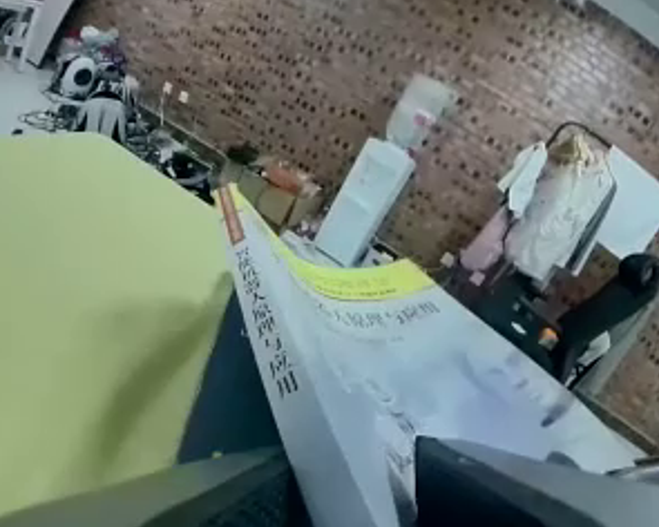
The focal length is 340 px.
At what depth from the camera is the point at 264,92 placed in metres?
2.53

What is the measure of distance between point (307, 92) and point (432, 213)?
1.30 metres

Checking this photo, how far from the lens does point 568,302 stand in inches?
78.95

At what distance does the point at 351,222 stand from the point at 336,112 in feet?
2.82

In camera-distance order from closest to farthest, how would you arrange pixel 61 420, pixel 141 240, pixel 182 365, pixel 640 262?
pixel 61 420 < pixel 182 365 < pixel 141 240 < pixel 640 262

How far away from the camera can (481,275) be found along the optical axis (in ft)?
7.08

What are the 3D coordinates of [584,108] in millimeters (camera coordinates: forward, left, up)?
(1794, -1663, 1061)

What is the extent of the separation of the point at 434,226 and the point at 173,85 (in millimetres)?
2611

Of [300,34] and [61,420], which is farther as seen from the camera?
[300,34]

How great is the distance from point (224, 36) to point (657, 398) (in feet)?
14.75

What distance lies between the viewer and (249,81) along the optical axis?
2555 millimetres

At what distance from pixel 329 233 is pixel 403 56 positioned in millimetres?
1348

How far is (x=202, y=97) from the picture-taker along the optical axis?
107.17 inches

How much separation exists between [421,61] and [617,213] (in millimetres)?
1596

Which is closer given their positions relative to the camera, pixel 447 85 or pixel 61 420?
pixel 61 420

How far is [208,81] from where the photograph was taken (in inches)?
105.26

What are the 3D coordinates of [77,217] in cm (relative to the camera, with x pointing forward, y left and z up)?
(26.2, 22.1, 4.2)

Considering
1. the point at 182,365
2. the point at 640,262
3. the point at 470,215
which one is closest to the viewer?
the point at 182,365

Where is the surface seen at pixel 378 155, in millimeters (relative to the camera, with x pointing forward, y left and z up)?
(2067, -303, 686)

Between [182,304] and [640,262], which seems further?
[640,262]

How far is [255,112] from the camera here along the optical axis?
8.501ft

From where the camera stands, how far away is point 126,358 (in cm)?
18.2

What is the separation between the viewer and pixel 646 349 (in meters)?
1.73
